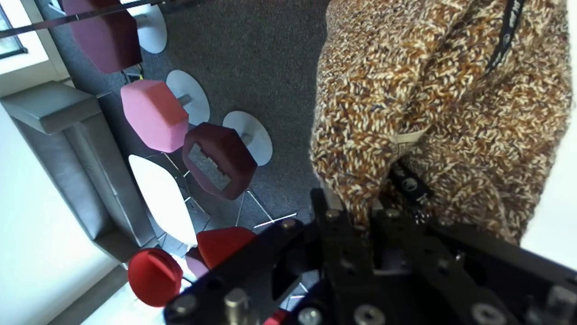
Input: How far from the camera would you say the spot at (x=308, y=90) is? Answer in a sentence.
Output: That's 2.26 m.
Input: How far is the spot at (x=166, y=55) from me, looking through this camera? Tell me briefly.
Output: Depth: 2.83 m.
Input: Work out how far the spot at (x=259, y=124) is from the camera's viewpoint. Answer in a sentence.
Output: It's about 2.76 m away.
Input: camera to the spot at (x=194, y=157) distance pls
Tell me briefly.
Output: Roughly 2.47 m.
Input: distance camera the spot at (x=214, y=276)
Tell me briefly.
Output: Approximately 0.09 m.
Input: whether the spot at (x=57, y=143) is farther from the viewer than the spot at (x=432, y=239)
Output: Yes
